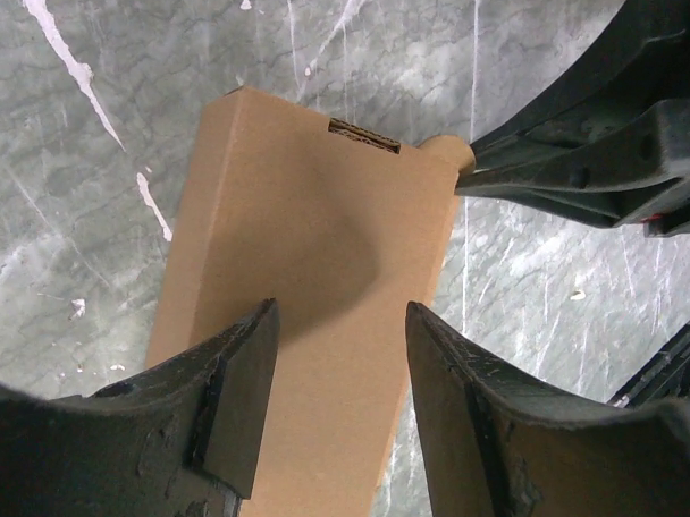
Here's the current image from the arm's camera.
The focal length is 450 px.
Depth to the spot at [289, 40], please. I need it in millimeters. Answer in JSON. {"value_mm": 188}
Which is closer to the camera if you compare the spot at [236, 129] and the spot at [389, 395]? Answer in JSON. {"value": "spot at [236, 129]"}
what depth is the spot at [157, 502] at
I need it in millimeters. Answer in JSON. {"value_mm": 65}
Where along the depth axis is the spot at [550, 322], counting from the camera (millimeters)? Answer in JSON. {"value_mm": 315}
